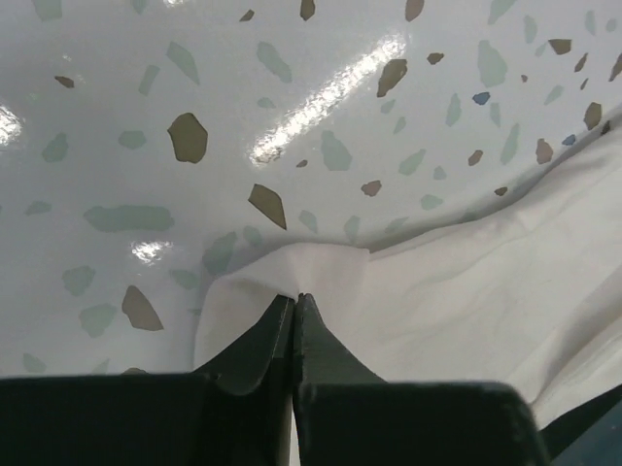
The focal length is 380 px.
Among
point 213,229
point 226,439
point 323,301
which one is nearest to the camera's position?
point 226,439

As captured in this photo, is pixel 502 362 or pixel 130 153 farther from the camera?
pixel 502 362

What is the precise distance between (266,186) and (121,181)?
57 mm

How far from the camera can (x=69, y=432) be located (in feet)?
0.098

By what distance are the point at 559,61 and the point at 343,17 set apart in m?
0.132

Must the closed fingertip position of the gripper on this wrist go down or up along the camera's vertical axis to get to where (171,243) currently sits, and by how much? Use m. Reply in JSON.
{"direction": "up", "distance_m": 0.021}

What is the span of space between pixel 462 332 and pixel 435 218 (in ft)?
0.322

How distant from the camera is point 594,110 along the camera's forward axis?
23.0cm

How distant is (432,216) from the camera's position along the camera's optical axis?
0.704 ft

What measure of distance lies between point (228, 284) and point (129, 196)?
0.191 ft

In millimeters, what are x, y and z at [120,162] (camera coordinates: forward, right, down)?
(138, -72, -27)

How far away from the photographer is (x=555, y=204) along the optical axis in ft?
0.784

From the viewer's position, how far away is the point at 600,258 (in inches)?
11.46

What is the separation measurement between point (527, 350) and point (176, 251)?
0.958 feet

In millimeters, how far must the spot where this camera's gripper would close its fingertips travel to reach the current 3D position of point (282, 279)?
33

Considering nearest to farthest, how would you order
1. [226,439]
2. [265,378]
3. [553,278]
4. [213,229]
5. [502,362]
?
[226,439]
[265,378]
[213,229]
[553,278]
[502,362]

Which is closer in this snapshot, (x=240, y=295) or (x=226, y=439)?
(x=226, y=439)

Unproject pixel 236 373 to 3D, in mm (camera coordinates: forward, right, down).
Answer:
(73, -16, 27)

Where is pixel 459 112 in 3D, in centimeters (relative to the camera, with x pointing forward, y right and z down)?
(19.0, 7.2, -6.3)

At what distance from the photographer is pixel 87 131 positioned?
0.426 ft

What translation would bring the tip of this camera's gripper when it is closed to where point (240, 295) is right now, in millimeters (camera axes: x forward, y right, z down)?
(32, -28, 4)

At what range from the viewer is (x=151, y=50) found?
12.7cm

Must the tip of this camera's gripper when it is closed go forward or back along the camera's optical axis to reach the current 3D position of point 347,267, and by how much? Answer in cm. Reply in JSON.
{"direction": "forward", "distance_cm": 4.9}

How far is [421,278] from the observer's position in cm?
21.9

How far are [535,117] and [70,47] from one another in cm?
22.4

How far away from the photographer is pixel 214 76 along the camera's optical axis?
0.454ft

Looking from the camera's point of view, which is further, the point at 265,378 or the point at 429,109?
the point at 429,109
